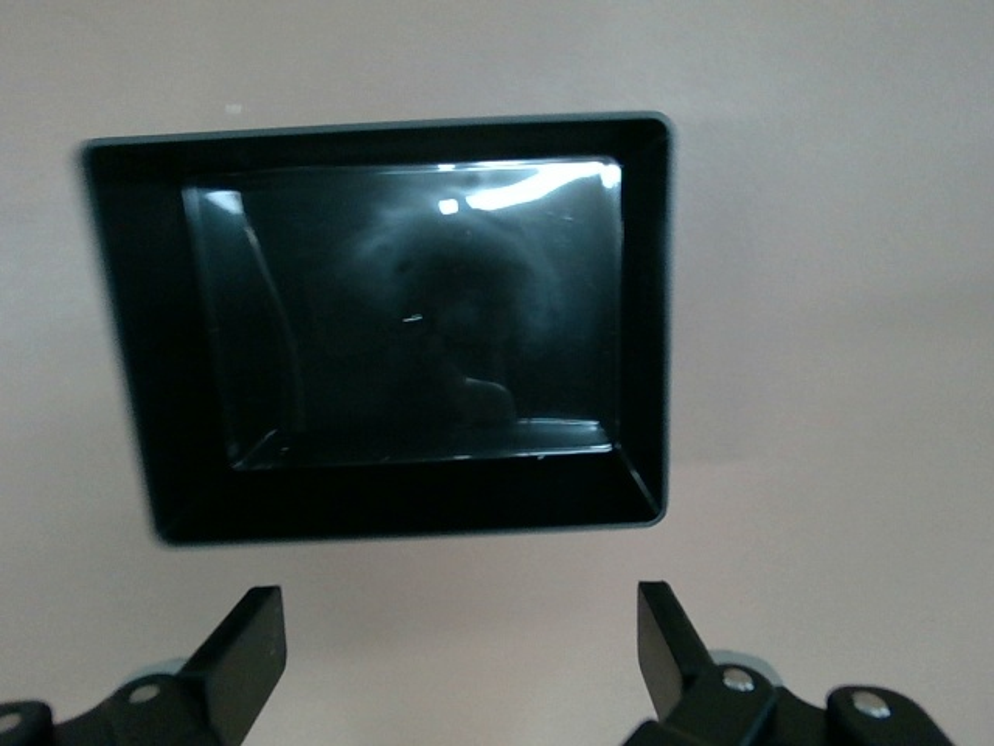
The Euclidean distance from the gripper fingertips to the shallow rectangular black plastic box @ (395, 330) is 306 mm.
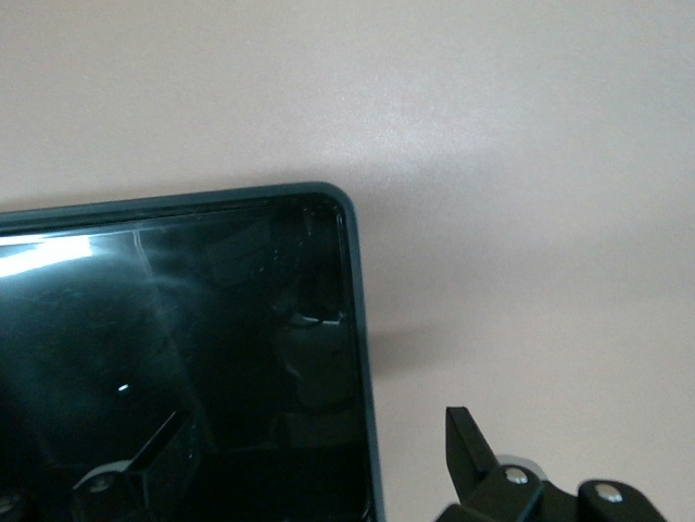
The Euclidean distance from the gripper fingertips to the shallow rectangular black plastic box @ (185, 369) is 134 mm.
